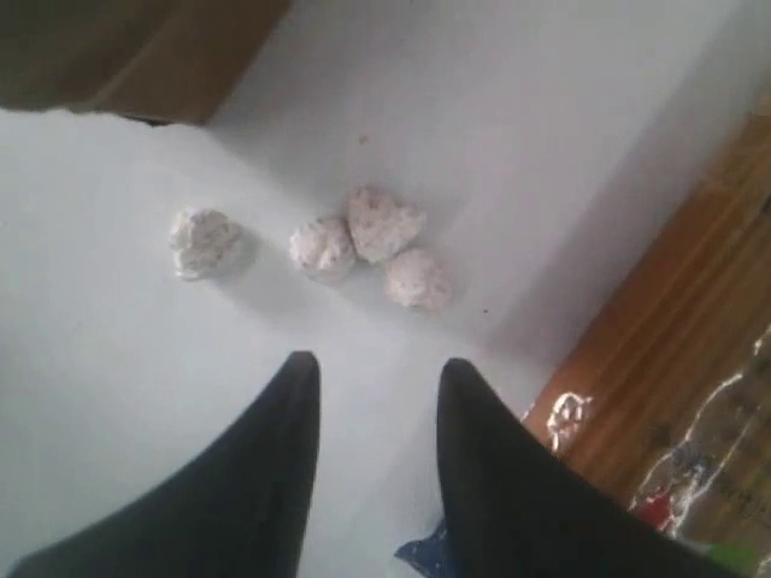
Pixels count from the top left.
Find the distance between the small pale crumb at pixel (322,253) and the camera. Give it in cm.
15.9

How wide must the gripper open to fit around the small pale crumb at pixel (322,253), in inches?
0.7

